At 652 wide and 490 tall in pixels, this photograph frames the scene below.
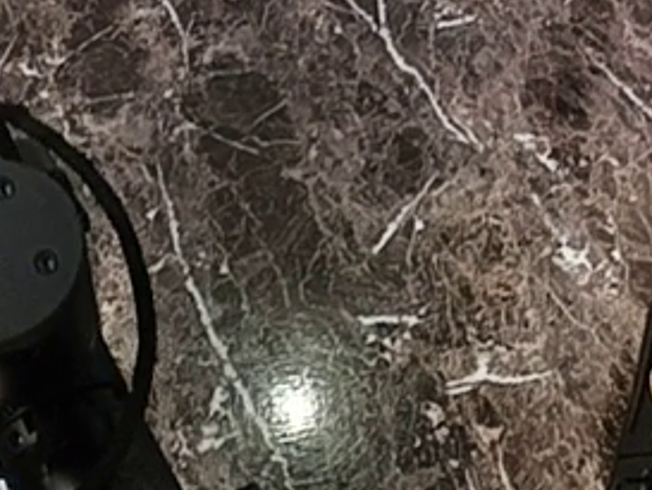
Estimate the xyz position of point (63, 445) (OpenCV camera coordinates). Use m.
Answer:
(-0.086, 0.066, 0.254)

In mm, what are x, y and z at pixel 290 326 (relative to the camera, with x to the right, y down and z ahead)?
(-23, 52, 521)

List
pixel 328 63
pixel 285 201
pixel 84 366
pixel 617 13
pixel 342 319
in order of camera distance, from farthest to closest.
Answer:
pixel 617 13 > pixel 328 63 > pixel 285 201 > pixel 342 319 > pixel 84 366

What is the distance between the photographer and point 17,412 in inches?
9.81

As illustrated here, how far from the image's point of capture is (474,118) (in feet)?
2.10

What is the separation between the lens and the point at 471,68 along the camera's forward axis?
0.68 meters

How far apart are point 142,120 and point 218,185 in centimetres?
9.3

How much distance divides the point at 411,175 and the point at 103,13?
0.33 meters

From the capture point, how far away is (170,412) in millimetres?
480

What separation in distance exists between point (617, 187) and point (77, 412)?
473 mm

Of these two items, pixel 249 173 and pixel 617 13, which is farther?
pixel 617 13

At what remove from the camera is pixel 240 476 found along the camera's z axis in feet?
1.51

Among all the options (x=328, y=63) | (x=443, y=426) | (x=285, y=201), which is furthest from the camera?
(x=328, y=63)

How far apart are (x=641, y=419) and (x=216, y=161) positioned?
1.144 feet

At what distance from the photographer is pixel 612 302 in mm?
541

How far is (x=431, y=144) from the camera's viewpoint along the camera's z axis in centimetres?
62.2

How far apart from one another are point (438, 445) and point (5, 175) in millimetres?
331

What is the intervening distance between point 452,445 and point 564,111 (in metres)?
0.31

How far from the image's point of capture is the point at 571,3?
2.441ft

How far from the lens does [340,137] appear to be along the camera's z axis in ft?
2.04

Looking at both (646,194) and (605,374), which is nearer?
(605,374)

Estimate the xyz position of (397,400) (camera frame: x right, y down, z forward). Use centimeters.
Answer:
(4.4, 9.4, 49.2)
